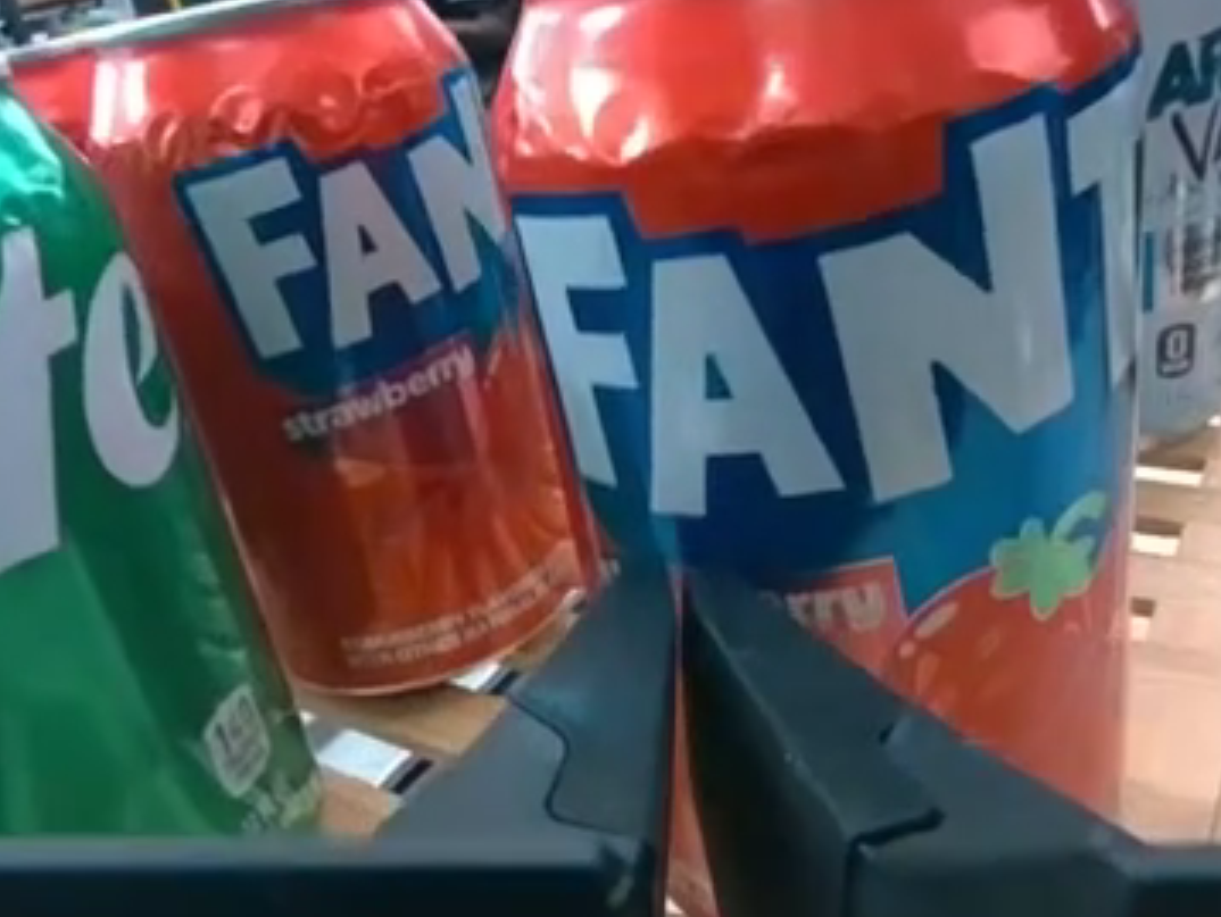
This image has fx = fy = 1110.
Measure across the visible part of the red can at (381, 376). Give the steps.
Actual size ≈ 11.6 cm
Opposite edges: (211, 8), (507, 648)
Size in pixels = √((507 - 211)² + (648 - 8)²) = 705 px
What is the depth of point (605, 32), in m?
0.09
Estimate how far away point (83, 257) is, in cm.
12.5
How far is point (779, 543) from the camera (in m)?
0.10
